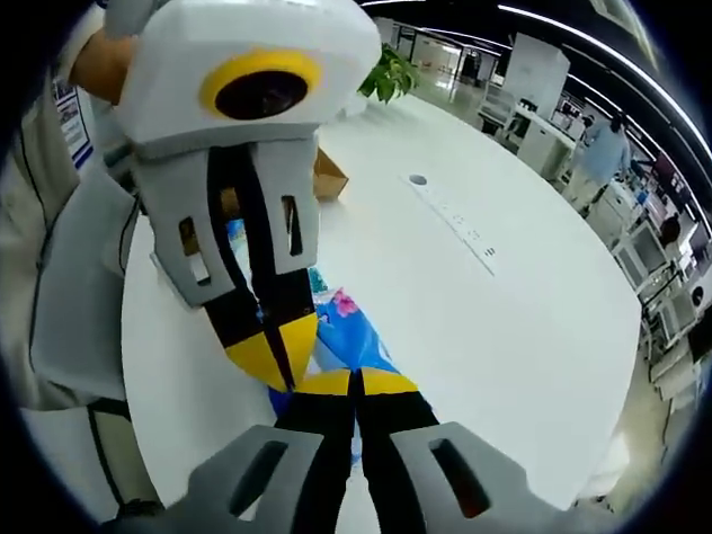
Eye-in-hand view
1. Determine whether pixel (303, 263) is positioned at a distance of less than 300 mm from the camera.
Yes
2. Determine whether pixel (287, 130) is positioned at a distance of less than 40 mm from the camera.
No
3. Determine whether pixel (524, 128) is positioned at a distance of less than 900 mm from the camera.
No
4. Determine whether pixel (304, 183) is positioned at a distance of less than 52 mm from the camera.
No
5. Determine whether pixel (168, 254) is positioned at a distance of less than 200 mm from the camera.
Yes
